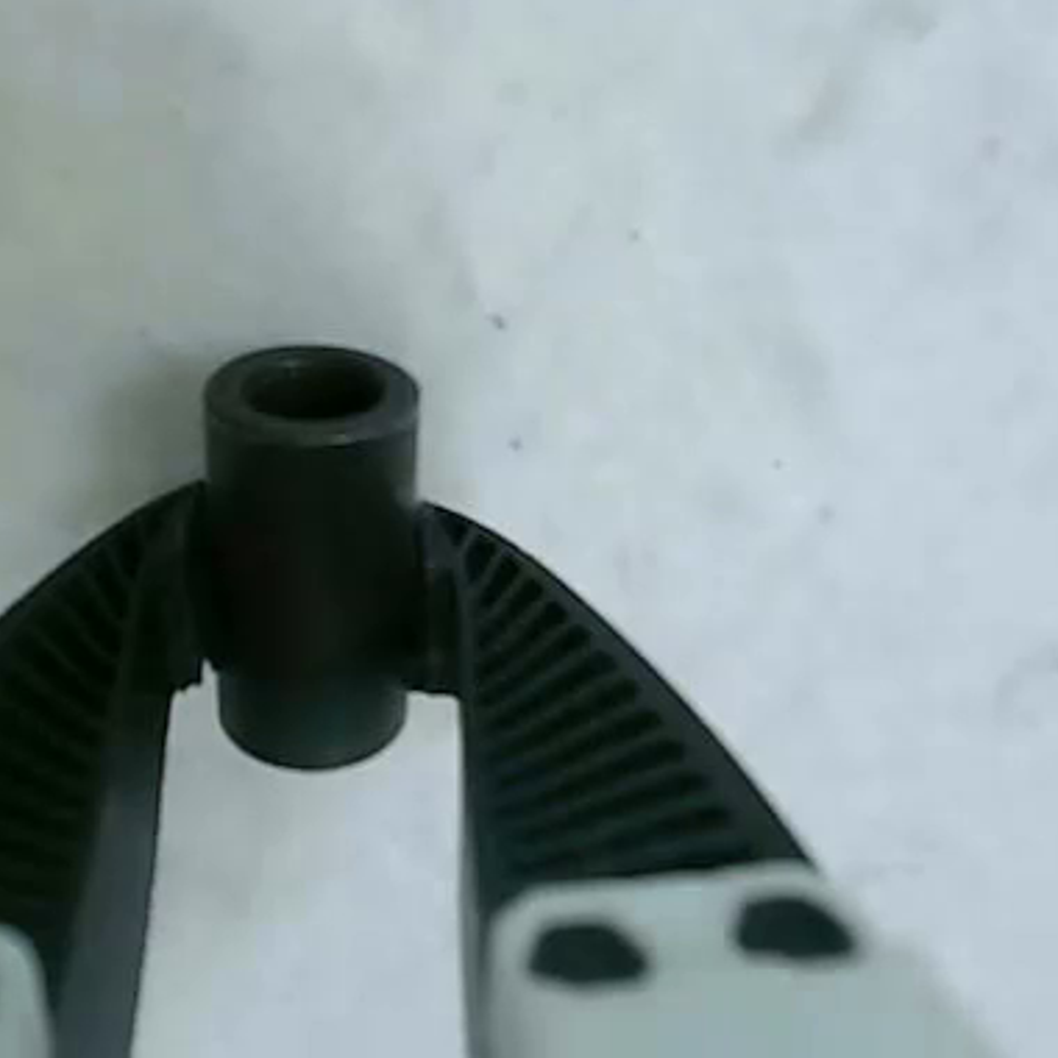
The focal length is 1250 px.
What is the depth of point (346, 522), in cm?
11.0
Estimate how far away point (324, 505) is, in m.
0.109
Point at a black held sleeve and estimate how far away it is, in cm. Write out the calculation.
Location: (307, 558)
Opposite edges: (311, 349), (311, 767)
Size in the image = 767 - 349 = 418 px
Real size ≈ 4.0 cm
Depth = focal length × real size / size in the image = 1250 × 4.0 / 418 = 12.0 cm
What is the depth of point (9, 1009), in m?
0.071
